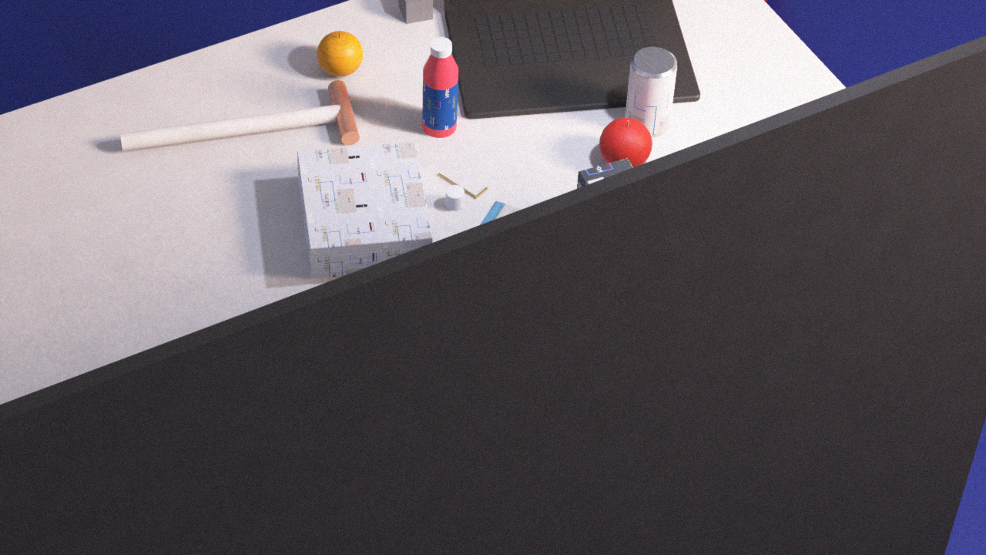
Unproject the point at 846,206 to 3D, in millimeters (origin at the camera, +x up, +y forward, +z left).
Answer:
(87, 2823, -436)

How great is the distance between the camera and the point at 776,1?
15.706 feet

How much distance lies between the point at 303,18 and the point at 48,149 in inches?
17.93

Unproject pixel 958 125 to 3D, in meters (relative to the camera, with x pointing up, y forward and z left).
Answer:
(0.187, 2.824, -0.573)

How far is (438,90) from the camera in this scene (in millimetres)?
3243

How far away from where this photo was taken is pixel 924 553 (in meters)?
3.617

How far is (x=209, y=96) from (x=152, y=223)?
265mm

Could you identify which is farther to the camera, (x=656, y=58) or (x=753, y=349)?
(x=656, y=58)

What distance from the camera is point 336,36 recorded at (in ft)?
11.020

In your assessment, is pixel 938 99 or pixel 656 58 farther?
pixel 656 58

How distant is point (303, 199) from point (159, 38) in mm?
1601

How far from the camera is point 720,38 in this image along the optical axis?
347.7 cm

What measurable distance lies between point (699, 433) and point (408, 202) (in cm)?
50.9

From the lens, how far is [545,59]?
341.3 cm

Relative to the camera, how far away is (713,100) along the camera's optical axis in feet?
11.102

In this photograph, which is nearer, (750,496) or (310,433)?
(310,433)

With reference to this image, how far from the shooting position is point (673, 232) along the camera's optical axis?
8.776 ft
